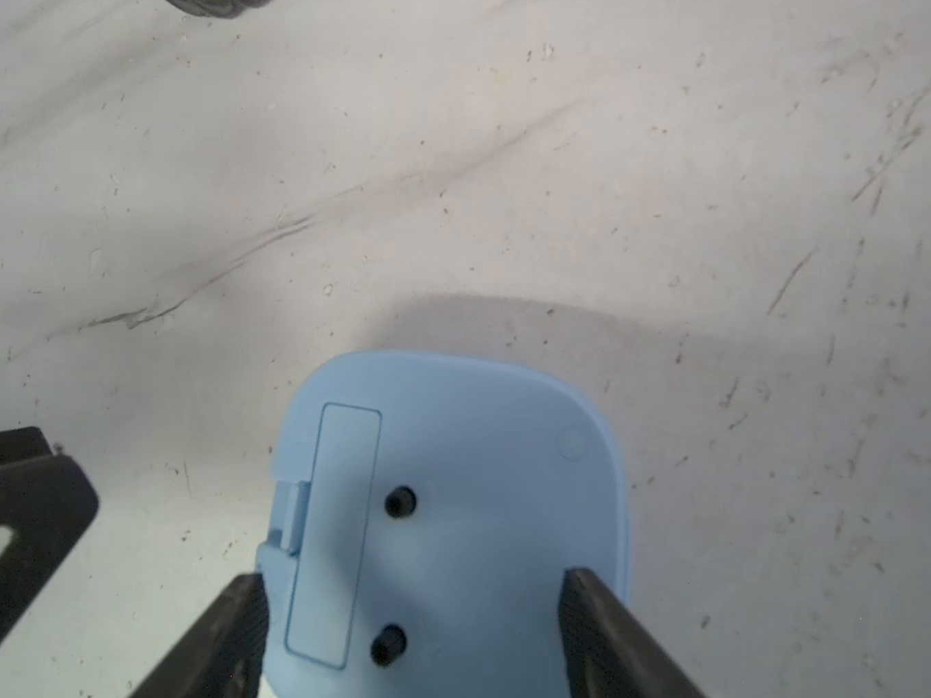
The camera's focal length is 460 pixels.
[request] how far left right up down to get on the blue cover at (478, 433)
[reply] Lining the jaws up with the blue cover requires a translation of 1.6cm to the right and 1.8cm up.
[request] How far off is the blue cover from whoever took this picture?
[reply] The picture puts the blue cover at a depth of 11.1cm.
